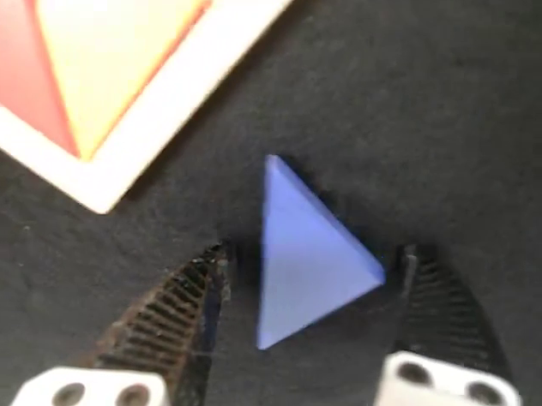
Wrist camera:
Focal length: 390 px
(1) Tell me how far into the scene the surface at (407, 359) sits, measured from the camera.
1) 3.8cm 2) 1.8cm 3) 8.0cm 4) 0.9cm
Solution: 3) 8.0cm
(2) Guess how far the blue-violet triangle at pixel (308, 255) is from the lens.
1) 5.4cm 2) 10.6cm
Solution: 2) 10.6cm
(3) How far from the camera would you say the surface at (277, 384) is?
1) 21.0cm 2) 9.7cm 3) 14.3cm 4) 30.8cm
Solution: 3) 14.3cm
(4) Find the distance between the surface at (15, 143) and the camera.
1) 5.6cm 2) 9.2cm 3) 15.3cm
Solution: 2) 9.2cm
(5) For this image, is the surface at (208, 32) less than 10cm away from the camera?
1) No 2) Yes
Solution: 2) Yes
